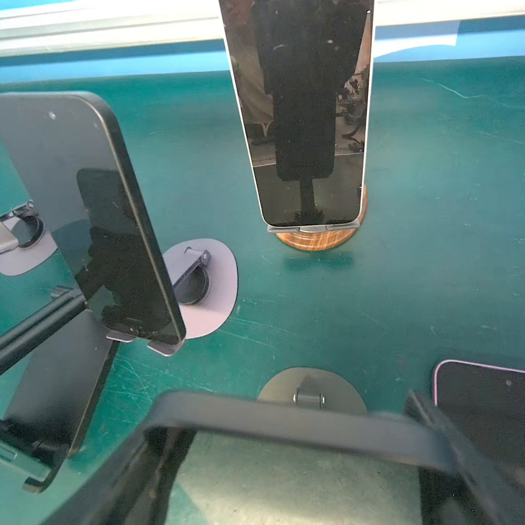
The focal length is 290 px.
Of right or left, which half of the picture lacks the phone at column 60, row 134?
right

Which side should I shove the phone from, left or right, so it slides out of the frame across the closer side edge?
right

